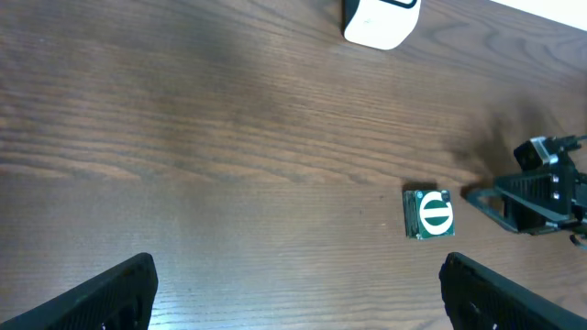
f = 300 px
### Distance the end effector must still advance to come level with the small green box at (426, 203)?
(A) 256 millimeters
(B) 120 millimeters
A

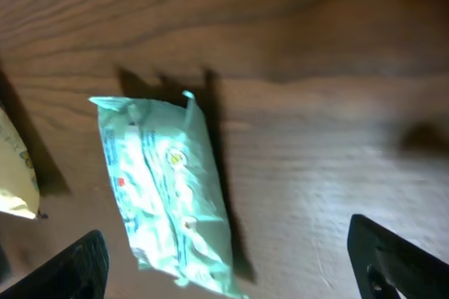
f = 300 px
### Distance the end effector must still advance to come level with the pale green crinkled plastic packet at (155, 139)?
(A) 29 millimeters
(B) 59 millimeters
B

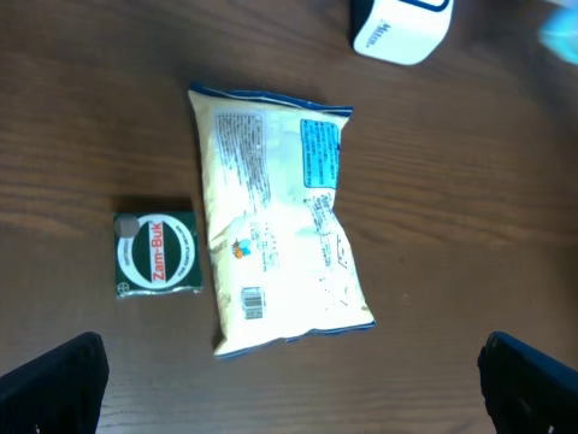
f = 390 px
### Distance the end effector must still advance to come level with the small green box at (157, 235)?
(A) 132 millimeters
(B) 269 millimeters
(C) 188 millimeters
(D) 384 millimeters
C

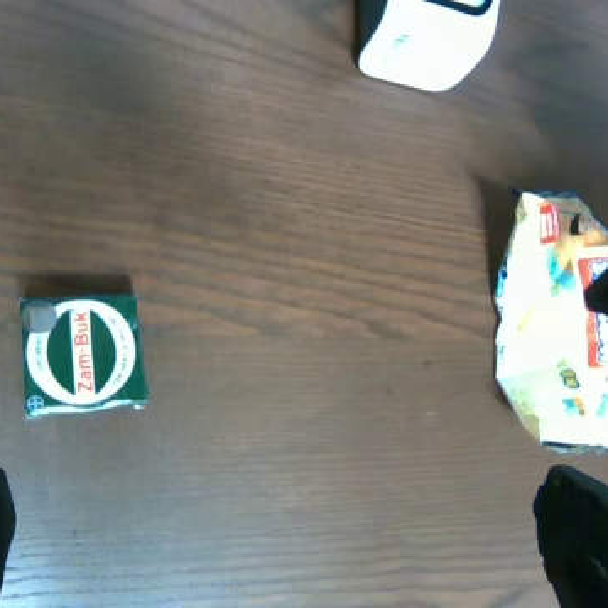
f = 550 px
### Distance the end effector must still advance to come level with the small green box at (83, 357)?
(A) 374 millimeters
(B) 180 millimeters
B

